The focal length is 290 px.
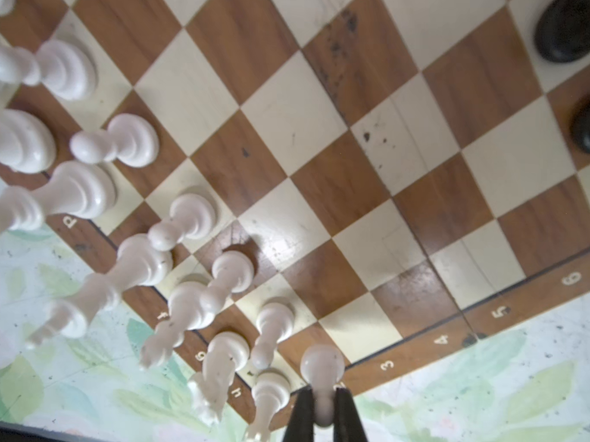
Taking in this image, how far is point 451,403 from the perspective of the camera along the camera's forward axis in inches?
5.43

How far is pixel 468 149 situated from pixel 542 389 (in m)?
0.124

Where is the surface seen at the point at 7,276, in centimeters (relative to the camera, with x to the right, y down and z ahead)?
(-15.1, 2.8, 16.8)

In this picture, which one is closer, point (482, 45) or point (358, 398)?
point (482, 45)

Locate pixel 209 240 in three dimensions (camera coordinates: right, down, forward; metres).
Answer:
(-0.033, 0.008, 0.116)

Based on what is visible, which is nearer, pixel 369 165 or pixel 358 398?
pixel 369 165

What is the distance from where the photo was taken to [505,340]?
12.1cm

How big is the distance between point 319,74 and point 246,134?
0.029 metres

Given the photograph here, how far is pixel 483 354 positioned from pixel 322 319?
0.266 feet

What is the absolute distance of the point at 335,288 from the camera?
0.112 m

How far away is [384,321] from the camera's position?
0.112 meters

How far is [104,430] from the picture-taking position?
201mm

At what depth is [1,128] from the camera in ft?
0.348

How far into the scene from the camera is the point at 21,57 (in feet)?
0.288

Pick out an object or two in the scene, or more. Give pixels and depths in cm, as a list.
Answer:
- white pawn (323, 367): 9.7 cm

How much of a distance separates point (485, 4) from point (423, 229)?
0.201 feet

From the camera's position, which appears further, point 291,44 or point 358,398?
point 358,398

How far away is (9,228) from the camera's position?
0.090 m
